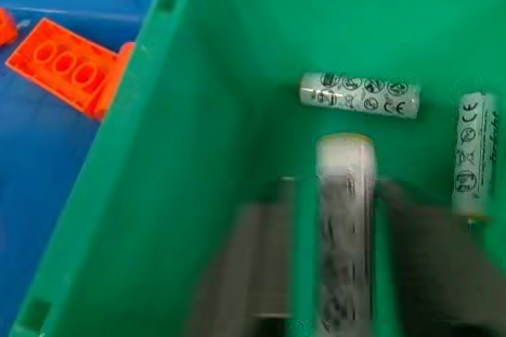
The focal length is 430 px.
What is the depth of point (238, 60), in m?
0.17
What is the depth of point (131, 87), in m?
0.12
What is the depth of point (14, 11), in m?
0.26
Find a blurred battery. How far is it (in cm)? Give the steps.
Location: (345, 241)
Edges: (320, 245), (370, 246)
Size in pixels = sqrt((370 - 320)**2 + (246 - 245)**2) = 50 px
Physical size ~ 1.1 cm
Distance = focal length * physical size / size in pixels = 430 * 1.1 / 50 = 9.5 cm
